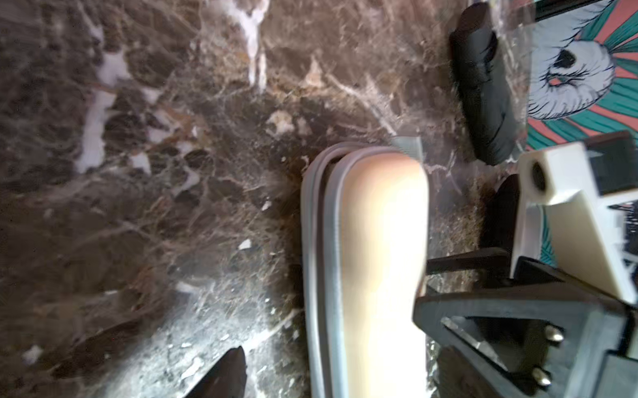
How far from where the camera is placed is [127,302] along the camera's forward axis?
10.1 centimetres

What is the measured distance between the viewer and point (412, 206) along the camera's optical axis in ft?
0.458

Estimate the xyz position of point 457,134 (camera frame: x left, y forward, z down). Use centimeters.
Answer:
(-15.8, 30.0, -6.9)

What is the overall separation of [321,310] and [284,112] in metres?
0.096

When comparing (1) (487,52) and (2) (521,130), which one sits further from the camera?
(2) (521,130)

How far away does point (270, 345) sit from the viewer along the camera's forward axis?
141mm

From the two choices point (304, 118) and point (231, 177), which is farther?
point (304, 118)

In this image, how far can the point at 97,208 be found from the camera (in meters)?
0.095

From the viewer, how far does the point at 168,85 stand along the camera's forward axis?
4.24 inches

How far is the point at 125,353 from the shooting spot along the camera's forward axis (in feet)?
0.330

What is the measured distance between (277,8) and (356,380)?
0.580 feet

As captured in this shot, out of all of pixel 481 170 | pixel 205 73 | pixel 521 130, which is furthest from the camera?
pixel 521 130

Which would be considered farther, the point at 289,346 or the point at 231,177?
the point at 289,346

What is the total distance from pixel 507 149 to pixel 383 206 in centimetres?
28.2

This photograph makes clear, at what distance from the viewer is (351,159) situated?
134 mm

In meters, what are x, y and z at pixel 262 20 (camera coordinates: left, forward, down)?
(0.026, 0.133, -0.079)

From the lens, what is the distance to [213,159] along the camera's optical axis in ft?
0.392

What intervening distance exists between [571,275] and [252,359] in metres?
0.189

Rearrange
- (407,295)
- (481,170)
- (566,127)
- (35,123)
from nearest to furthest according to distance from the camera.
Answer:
(35,123), (407,295), (481,170), (566,127)

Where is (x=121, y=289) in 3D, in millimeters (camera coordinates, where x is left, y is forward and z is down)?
(68, 100, 30)

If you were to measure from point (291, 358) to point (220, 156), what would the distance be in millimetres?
107

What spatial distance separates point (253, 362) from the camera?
0.442ft

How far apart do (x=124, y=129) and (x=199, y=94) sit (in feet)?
0.099
